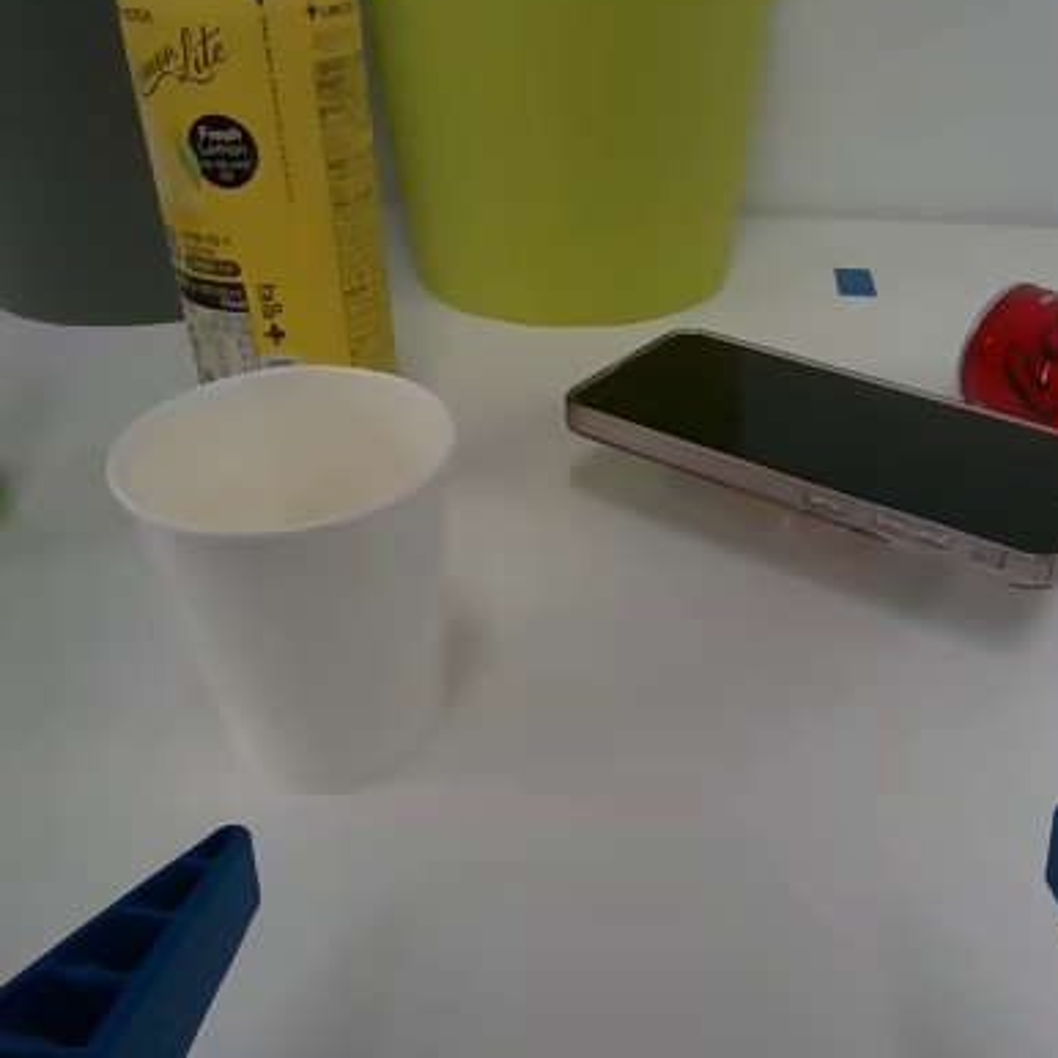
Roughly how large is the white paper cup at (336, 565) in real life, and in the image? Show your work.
Real size: about 9.5 cm
Edge pixels: (244, 376), (419, 736)
Size in the image = sqrt((419 - 244)^2 + (736 - 376)^2) = 400 px
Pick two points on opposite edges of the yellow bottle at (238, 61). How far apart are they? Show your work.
Real size: about 6.0 cm
Edge pixels: (133, 74), (359, 48)
Size in the image = sqrt((359 - 133)^2 + (74 - 48)^2) = 227 px
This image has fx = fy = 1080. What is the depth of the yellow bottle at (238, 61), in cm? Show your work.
Depth = focal length * real size / size in the image = 1080 * 6.0 / 227 = 28.5 cm
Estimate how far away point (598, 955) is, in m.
0.223
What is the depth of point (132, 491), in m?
0.215
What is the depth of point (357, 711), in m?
0.241
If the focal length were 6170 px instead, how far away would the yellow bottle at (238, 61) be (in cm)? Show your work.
Depth = focal length * real size / size in the image = 6170 * 6.0 / 227 = 163.1 cm
